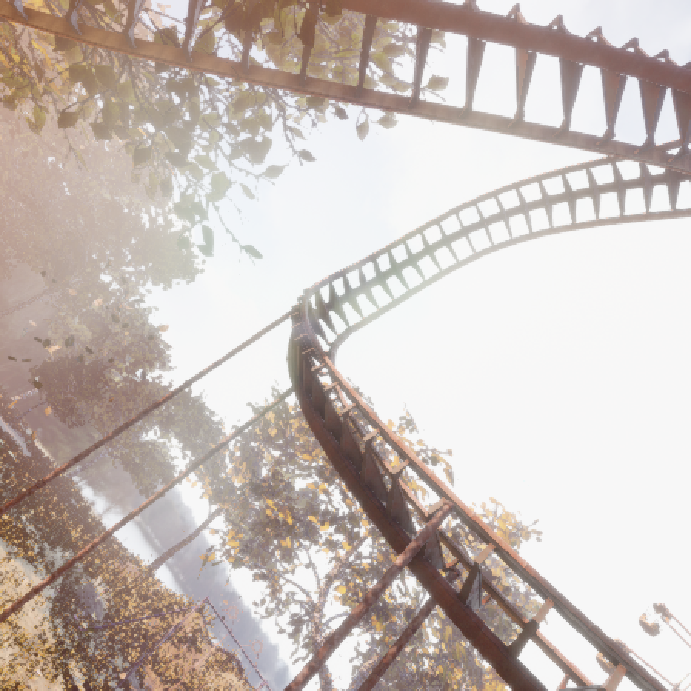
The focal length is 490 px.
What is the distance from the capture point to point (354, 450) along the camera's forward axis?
35.4 ft

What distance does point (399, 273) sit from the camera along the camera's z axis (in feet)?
67.5

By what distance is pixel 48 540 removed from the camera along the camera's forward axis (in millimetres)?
29620

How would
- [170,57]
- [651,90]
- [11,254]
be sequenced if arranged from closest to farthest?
[170,57] → [651,90] → [11,254]

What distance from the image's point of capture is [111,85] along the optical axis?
9.41 metres

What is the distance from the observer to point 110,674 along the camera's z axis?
28.7 m

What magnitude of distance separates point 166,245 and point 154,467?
27.7m

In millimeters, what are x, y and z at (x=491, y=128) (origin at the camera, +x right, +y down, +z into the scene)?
(2498, -3749, 8148)

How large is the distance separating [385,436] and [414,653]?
40117 mm

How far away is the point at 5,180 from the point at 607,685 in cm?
8348

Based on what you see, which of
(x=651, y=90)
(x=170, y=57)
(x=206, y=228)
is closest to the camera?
(x=170, y=57)

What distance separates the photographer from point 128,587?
43.5 m

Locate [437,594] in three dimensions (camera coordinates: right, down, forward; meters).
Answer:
(1.44, 3.88, 8.31)

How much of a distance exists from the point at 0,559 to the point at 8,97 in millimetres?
17497

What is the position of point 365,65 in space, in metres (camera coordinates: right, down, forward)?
(0.31, -4.43, 7.32)

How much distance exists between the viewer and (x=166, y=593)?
4855 centimetres

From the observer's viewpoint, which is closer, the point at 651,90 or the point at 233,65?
the point at 233,65

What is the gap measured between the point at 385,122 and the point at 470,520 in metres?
10.3

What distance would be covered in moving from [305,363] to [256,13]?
7901 millimetres

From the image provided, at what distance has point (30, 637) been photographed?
19234mm

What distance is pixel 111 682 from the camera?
2918cm

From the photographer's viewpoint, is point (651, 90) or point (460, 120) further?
point (651, 90)

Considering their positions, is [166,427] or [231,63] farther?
[166,427]
